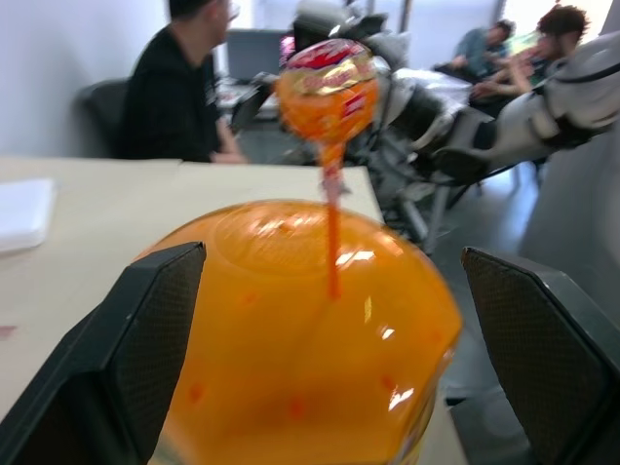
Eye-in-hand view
distance from camera to the spot at pixel (x=152, y=424) (centimetres)?
Answer:
approximately 6.7 cm
distance from camera to the spot at pixel (x=190, y=301) (centimetres)?
Answer:
approximately 9.1 cm
distance from camera to the spot at pixel (x=462, y=179) (centimetres)?
Answer:
approximately 42.6 cm
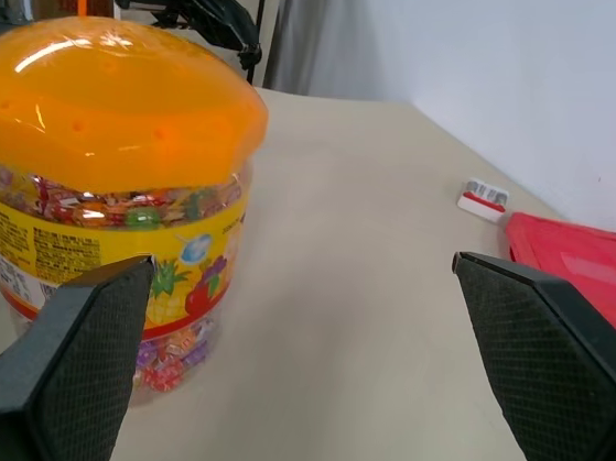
distance from camera to the spot at pixel (x=200, y=56) (centimetres)?
Answer:
approximately 21.3 cm
distance from camera to the spot at pixel (x=182, y=261) (centimetres)?
Answer:
approximately 20.5 cm
distance from camera to the spot at pixel (x=86, y=190) (centimetres)?
Answer:
approximately 16.5 cm
